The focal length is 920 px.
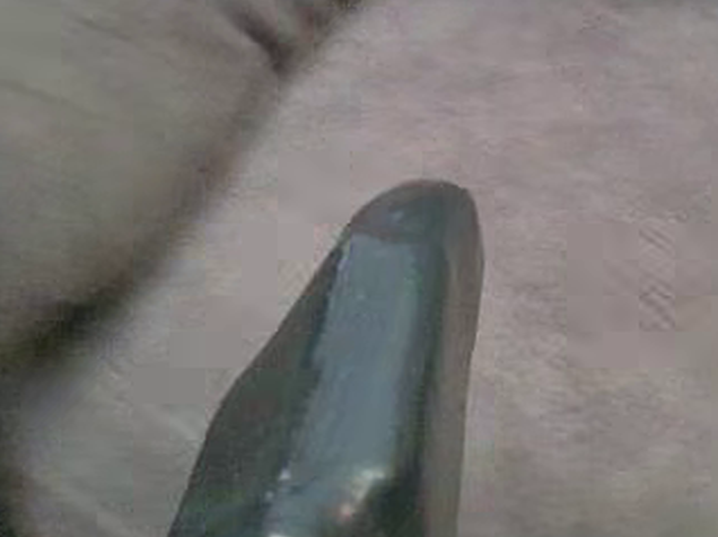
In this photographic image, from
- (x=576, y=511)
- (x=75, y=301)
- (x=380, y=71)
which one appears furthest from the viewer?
(x=380, y=71)

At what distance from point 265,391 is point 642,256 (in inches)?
8.02

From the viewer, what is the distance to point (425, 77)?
31.1cm

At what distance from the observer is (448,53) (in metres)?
0.320

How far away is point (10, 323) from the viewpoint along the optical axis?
25.0 cm

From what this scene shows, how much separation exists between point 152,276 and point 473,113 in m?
0.111

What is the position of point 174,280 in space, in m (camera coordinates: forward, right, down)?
(0.278, -0.053, 0.003)

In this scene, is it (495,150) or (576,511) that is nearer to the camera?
(576,511)

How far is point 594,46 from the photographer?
1.009 ft

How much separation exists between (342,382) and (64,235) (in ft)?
0.661

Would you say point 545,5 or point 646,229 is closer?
point 646,229

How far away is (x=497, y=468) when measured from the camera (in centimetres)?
23.6

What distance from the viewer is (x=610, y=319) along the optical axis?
0.793 feet

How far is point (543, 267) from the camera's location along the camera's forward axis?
254mm

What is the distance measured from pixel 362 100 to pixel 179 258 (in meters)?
0.081

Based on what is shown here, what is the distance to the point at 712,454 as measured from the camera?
22.3cm

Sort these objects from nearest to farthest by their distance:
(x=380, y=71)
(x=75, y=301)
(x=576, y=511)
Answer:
(x=576, y=511) < (x=75, y=301) < (x=380, y=71)

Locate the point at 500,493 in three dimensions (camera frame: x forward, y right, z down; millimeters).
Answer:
(235, 37, 58)

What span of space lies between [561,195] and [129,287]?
12.8cm

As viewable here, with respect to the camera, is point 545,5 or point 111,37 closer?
point 111,37

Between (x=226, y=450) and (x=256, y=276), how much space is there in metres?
0.211

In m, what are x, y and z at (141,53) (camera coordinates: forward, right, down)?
(0.264, -0.060, -0.060)

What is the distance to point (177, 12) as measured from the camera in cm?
27.5
